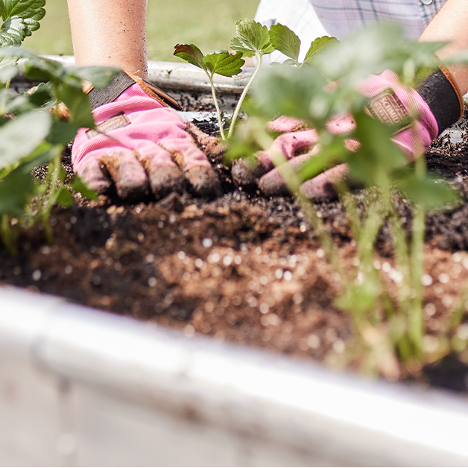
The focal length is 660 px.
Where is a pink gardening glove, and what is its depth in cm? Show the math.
Position in the image: (340, 124)
Edges: (235, 182), (456, 90)
Size in pixels = sqrt((456 - 235)^2 + (182 - 90)^2) = 239 px
Real size: about 20.0 cm
Distance = focal length * real size / size in pixels = 660 * 20.0 / 239 = 55.2 cm
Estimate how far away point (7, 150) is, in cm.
32.8
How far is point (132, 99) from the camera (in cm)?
61.3
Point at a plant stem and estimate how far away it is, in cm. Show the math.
Position in the image: (417, 267)
Edges: (419, 355), (421, 153)
Size in pixels = sqrt((421 - 419)^2 + (355 - 153)^2) = 202 px
Real size: about 10.1 cm
Distance = focal length * real size / size in pixels = 660 * 10.1 / 202 = 33.0 cm
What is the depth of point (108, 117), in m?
0.608
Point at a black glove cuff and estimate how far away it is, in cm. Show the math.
Position in the image: (124, 86)
Edges: (90, 89), (175, 99)
Size in pixels = sqrt((175 - 90)^2 + (99 - 89)^2) = 86 px
Real size: about 8.3 cm
Distance = focal length * real size / size in pixels = 660 * 8.3 / 86 = 63.7 cm
